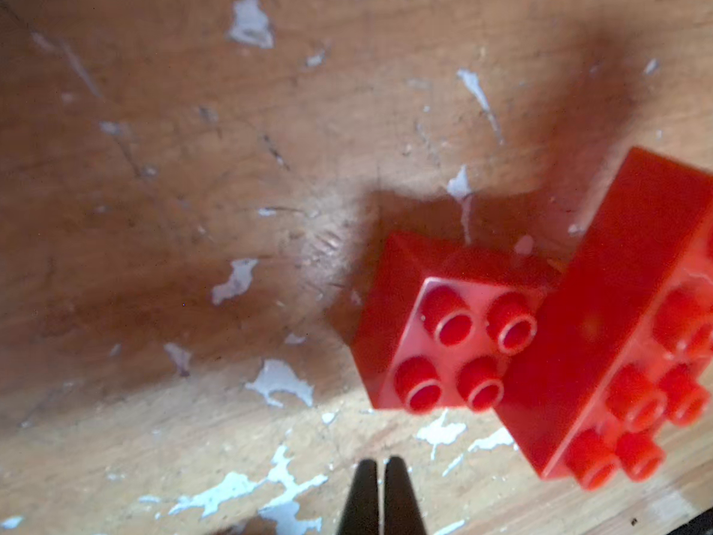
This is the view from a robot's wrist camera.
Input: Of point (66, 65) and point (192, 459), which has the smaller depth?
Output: point (66, 65)
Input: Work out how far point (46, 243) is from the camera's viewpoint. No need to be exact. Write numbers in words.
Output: three inches
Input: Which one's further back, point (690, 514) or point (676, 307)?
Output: point (690, 514)
